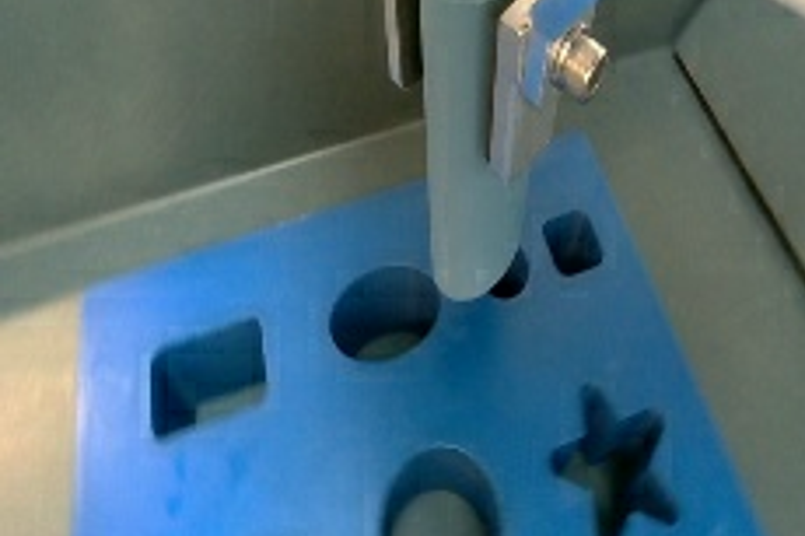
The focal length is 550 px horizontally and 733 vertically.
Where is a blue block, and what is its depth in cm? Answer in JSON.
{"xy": [194, 509], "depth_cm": 19.0}
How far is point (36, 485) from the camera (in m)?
0.24
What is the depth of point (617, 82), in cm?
34.8
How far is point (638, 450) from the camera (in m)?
0.22
